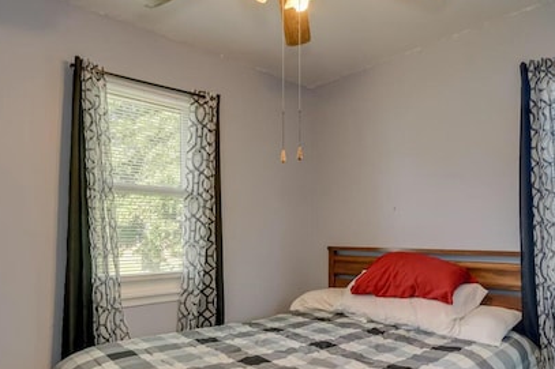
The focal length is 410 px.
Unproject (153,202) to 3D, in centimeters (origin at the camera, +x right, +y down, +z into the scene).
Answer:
(-85, 13, 291)

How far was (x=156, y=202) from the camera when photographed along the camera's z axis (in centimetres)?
292

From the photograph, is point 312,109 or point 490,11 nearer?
point 490,11

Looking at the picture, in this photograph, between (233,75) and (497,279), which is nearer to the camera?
(497,279)

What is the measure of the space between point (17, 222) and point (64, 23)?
122cm

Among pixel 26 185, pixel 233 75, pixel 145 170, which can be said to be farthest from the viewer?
pixel 233 75

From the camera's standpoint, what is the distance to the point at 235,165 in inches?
131

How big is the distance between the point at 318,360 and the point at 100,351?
1066 millimetres

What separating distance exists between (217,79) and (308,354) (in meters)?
2.20

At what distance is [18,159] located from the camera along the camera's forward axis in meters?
2.44

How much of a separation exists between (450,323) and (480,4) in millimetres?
1917

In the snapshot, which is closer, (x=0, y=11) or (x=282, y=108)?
(x=0, y=11)

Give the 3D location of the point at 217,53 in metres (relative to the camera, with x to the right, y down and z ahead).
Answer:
(-0.45, -0.99, 3.29)

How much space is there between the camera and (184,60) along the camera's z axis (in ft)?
10.3

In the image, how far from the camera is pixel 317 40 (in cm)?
304

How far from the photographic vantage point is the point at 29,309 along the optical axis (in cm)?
239

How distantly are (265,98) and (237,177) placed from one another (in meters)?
0.75

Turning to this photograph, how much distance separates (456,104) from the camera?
2859 millimetres

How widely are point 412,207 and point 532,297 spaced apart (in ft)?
3.41

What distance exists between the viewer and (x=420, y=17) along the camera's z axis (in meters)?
2.68

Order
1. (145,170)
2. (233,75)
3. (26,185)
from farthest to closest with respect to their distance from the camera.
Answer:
1. (233,75)
2. (145,170)
3. (26,185)

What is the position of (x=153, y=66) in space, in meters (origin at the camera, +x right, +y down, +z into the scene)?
(-0.84, -0.81, 2.98)

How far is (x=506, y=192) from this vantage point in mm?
2531
